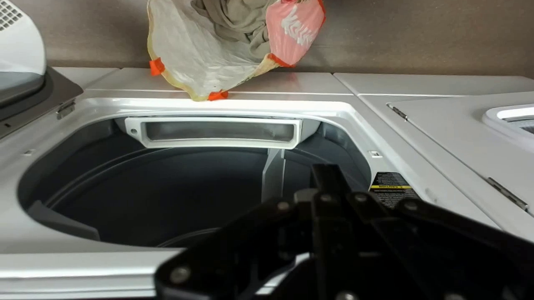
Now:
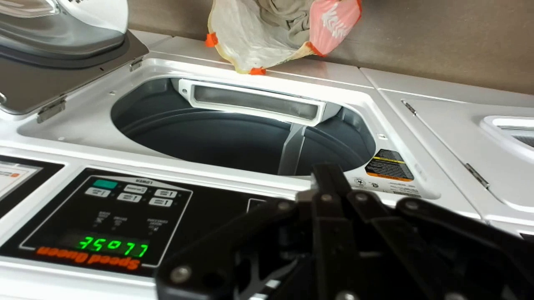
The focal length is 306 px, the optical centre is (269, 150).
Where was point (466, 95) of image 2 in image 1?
[453, 87]
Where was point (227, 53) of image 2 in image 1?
[179, 79]
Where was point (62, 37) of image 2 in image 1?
out of view
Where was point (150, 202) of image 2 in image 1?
out of view
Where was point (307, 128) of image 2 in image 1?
[286, 150]
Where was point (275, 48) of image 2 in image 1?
[236, 66]
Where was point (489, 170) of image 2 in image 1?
[517, 182]
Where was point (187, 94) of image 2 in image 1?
[137, 134]
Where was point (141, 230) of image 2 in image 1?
out of view
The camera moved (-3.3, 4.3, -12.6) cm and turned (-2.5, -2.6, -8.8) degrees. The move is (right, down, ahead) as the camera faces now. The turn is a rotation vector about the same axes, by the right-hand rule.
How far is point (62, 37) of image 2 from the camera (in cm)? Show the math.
Same point in image 1: out of view, so can't triangulate
Depth ≈ 58.2 cm
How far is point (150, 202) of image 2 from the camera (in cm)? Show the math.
Same point in image 1: out of view, so can't triangulate
Depth ≈ 33.6 cm
